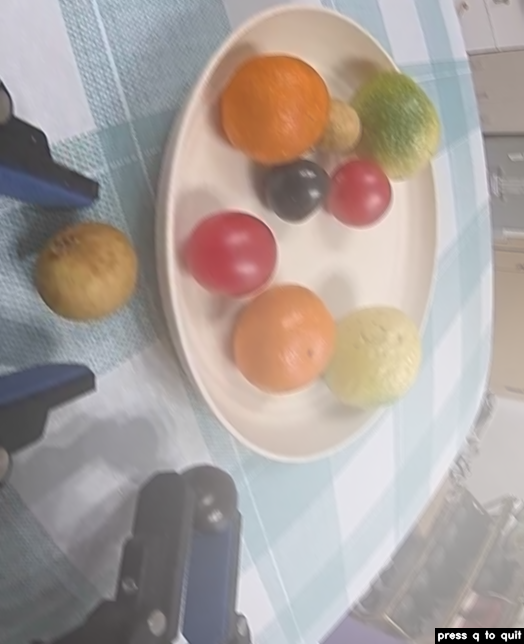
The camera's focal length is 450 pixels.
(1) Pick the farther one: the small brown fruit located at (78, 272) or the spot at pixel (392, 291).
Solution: The spot at pixel (392, 291)
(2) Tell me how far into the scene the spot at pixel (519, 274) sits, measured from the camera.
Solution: 91.8 in
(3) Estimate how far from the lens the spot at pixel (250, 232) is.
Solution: 6.8 in
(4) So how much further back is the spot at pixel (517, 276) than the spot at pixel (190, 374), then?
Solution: 86.0 in
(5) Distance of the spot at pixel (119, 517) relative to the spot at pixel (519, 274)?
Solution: 106.0 in
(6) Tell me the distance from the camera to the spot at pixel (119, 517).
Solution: 7.3 in
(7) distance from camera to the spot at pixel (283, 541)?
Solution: 11.6 in
